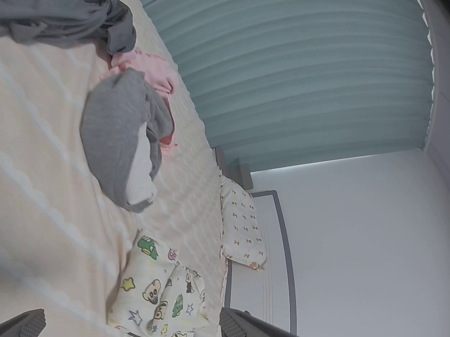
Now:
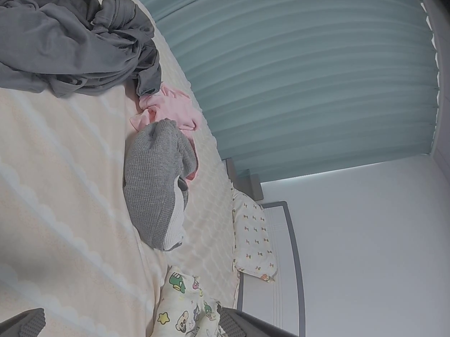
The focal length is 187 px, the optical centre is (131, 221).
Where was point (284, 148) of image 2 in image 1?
[274, 136]
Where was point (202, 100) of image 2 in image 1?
[191, 85]
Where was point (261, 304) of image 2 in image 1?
[250, 294]
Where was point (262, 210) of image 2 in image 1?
[251, 199]
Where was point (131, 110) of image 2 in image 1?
[102, 68]
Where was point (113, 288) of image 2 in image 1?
[62, 237]
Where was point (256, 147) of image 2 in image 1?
[245, 135]
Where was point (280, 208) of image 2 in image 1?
[270, 197]
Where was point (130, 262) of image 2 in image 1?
[86, 212]
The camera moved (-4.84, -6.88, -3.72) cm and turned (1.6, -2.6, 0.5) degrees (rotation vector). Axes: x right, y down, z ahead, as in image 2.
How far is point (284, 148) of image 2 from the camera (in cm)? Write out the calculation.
Match in image 1: (274, 136)
Lens distortion: too large to triangulate
Estimated depth ≈ 129.0 cm
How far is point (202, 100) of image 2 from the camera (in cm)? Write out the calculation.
Match in image 1: (191, 85)
Lens distortion: too large to triangulate
Estimated depth ≈ 123.2 cm
